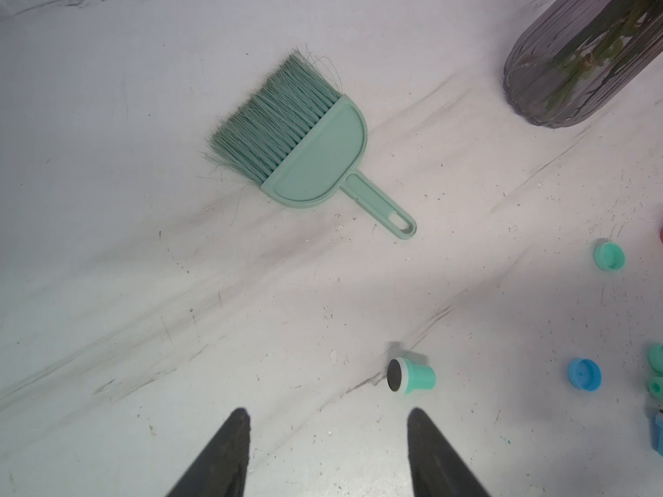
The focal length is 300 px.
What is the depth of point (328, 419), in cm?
24.5
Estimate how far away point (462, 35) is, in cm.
32.9
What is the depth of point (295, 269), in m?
0.264
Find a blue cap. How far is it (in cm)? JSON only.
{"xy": [583, 372], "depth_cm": 27.3}
